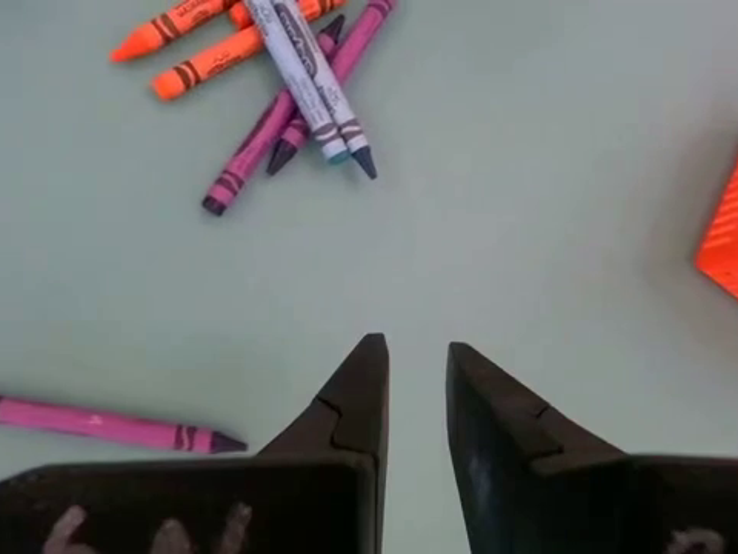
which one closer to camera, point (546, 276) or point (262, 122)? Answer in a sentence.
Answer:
Point (262, 122) is the nearer one.
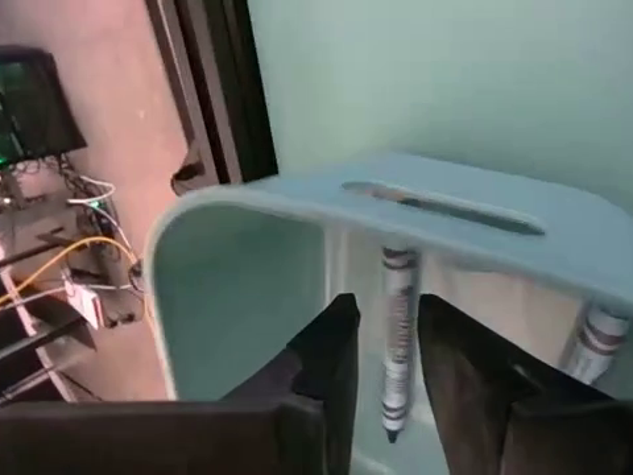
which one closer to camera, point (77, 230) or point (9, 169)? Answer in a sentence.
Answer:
Point (9, 169) is the nearer one.
